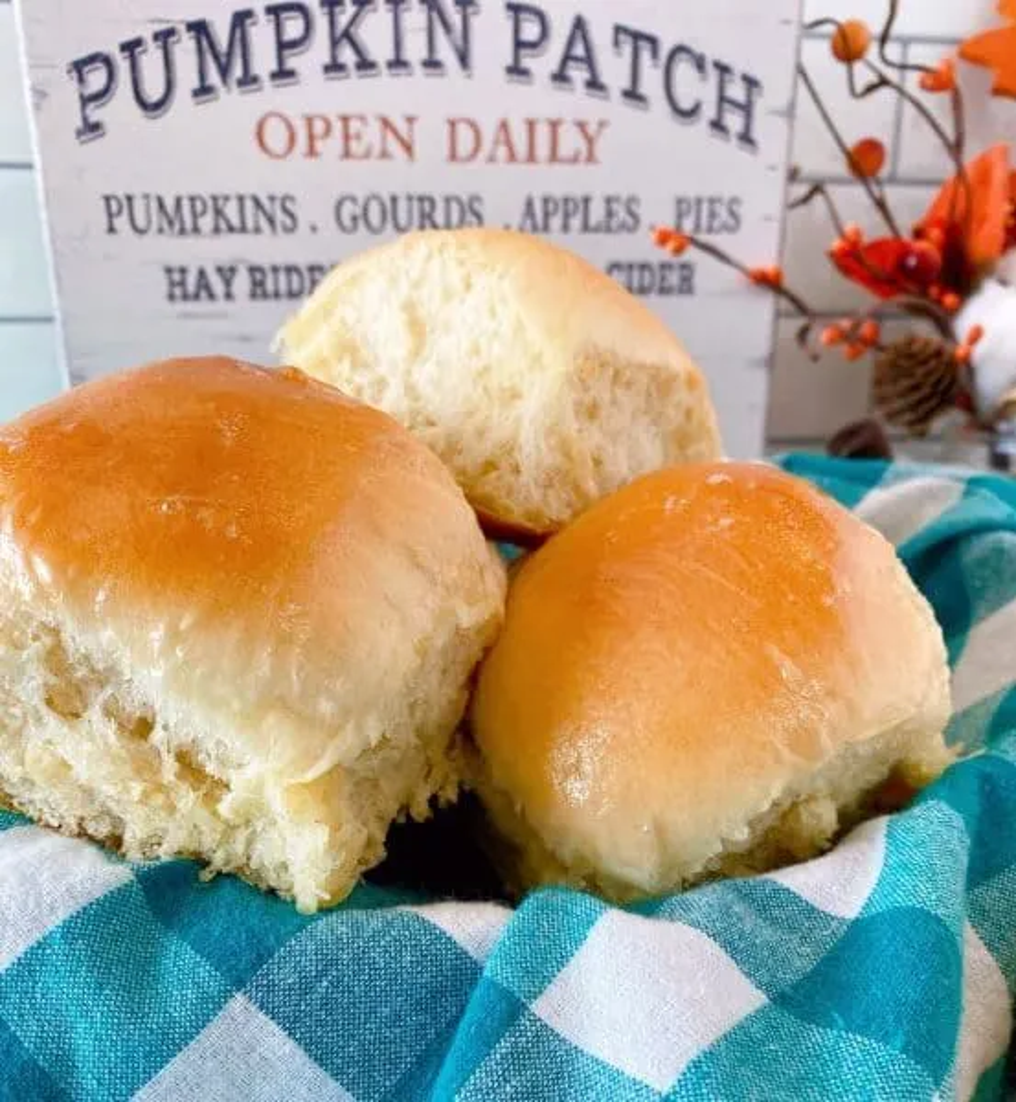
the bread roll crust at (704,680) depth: 0.268 meters
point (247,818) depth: 0.264 meters
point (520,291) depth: 0.310 meters
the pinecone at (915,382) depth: 0.444 meters
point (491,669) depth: 0.279 meters
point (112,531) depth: 0.258 meters
